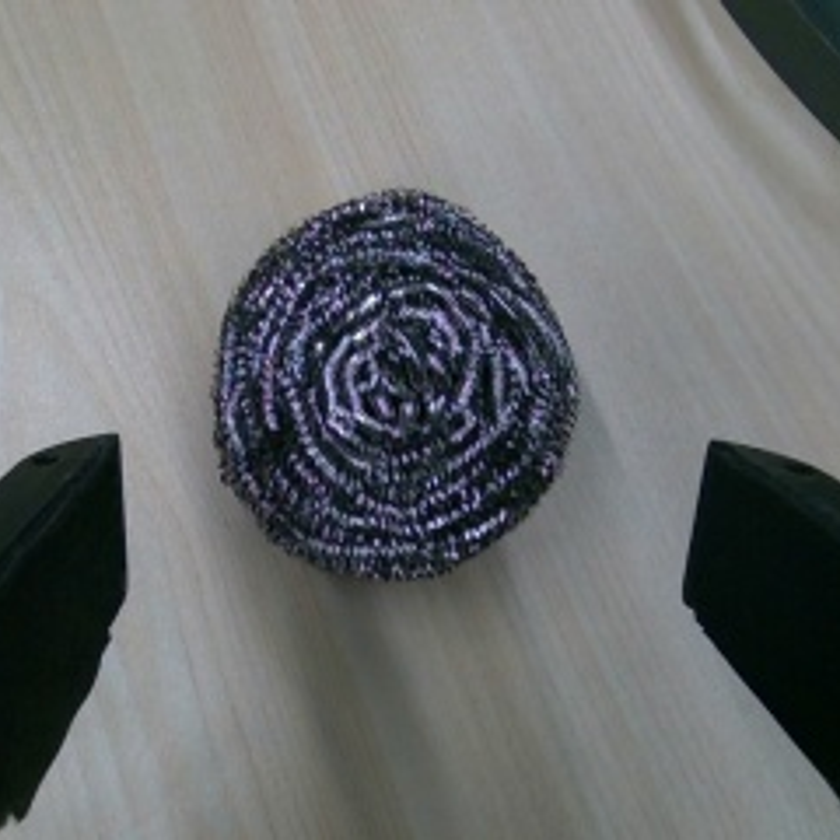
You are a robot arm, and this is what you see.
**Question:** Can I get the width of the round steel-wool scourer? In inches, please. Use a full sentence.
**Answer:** The physical width of the round steel-wool scourer comes out to 2.3 inches.

